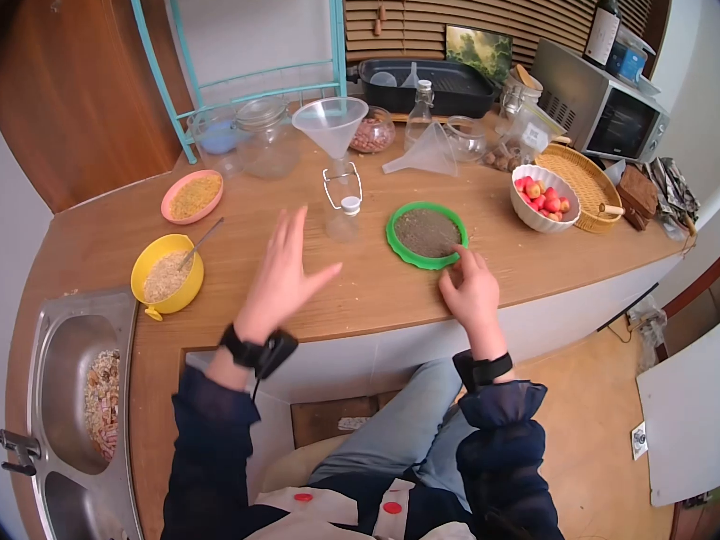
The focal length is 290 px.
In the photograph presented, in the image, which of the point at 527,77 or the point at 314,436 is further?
the point at 314,436

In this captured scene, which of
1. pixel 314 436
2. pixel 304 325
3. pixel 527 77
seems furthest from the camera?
pixel 314 436

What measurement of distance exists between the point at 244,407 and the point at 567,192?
648 millimetres

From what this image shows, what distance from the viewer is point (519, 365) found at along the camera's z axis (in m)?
1.142

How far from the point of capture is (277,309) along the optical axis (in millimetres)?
300

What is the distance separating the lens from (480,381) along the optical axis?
1.105ft

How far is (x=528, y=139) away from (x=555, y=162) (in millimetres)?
191

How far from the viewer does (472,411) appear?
0.343 meters

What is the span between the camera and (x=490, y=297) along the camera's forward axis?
36.5cm

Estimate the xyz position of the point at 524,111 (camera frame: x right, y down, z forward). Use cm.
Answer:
(32.8, -31.2, 44.5)

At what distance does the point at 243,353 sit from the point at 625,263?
2.289ft

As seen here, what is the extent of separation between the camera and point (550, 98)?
0.628 meters

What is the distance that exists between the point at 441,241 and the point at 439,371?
1.124ft

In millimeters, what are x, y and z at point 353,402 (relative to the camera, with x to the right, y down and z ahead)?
(-24, 491, 999)

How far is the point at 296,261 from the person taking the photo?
0.317 meters

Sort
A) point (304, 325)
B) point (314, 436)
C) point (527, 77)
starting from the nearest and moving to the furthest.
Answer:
point (304, 325), point (527, 77), point (314, 436)

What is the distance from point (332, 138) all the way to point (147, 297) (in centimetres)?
37.4

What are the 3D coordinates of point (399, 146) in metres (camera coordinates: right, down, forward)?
(0.088, -0.275, 0.603)

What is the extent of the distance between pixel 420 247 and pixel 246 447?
387 mm

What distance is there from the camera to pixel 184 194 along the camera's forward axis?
493 mm

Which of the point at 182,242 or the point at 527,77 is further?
the point at 527,77

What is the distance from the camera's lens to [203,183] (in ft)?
1.629
